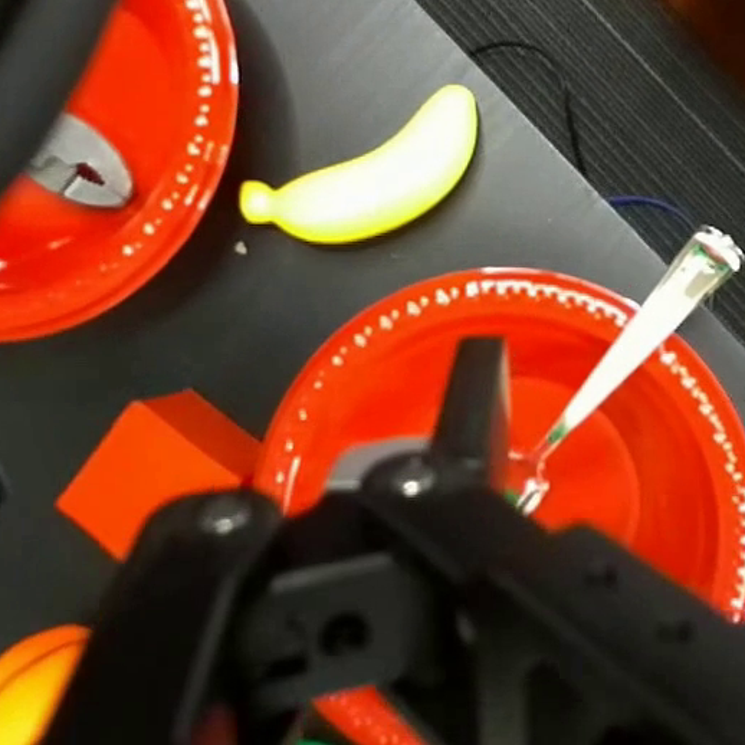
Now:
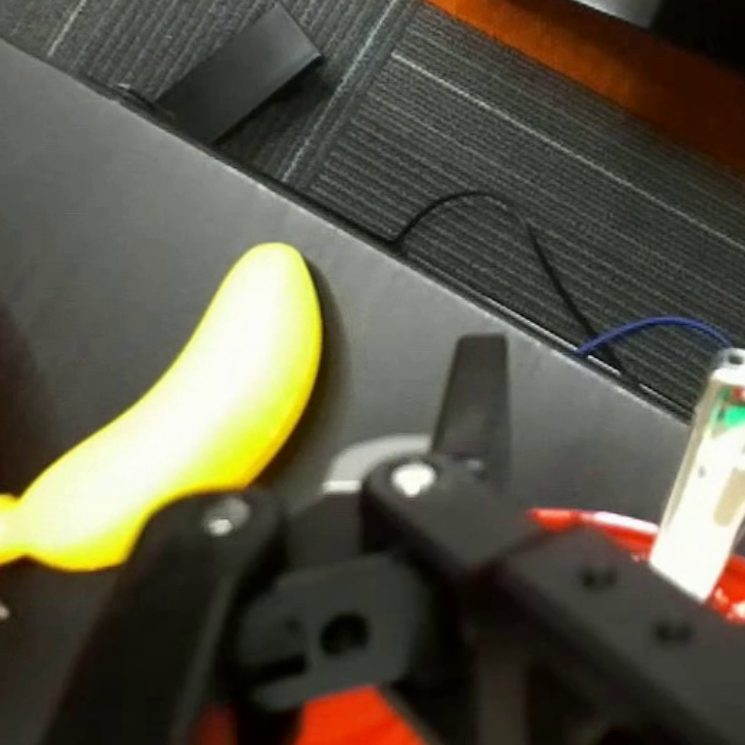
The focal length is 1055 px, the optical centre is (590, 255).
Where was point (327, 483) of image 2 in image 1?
[454, 234]
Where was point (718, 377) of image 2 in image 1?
[696, 237]
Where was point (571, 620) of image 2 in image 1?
on the gripper
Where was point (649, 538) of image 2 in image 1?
[630, 311]
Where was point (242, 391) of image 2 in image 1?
[425, 168]
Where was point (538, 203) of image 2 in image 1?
[578, 72]
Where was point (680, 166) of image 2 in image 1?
[707, 78]
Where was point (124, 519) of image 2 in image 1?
[339, 219]
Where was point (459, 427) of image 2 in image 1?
on the gripper
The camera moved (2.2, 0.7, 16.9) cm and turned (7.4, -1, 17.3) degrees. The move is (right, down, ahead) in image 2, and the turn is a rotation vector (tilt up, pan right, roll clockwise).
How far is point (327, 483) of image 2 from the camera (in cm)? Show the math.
Same point in image 1: (454, 234)
Lens distortion: small
Corrected for the turn = (454, 234) rotated by (-7.4, 1, -17.3) degrees = (492, 408)
Shift in x = 492 − 327 = 165 px
Pixels from centre = 492 − 590 = -98 px
Depth = (focal length × move right − pixels from centre × move ahead) / shift = (1055 × 2.2 − (-98) × 16.9) / 165 = (2321 − (-1656.2)) / 165 = 3977.2 / 165 = 24.1 cm
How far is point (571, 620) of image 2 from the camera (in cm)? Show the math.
Same point in image 1: it moves with the camera, so can't triangulate
Depth by eye ≈ 8.6 cm
